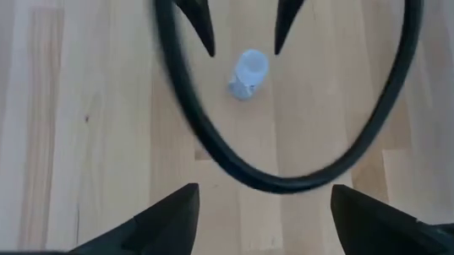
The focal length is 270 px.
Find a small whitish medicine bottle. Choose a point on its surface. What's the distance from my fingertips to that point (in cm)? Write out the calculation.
Where the fingertips would meet: at (269, 196), depth ≈ 10.9 cm
Small whitish medicine bottle: at (251, 71), depth ≈ 27.3 cm
Forward = object depth − fingertip depth = 27.3 − 10.9 = 16.4 cm
Right of the fingertips ≈ -0.2 cm
Down from the fingertips ≈ -9.7 cm
Total distance = √(forward² + right² + down²) = √(16.4² + (-0.2)² + (-9.7)²) = 19.1 cm
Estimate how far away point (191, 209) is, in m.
0.092
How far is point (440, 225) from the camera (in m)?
0.344
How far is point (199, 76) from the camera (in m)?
0.323
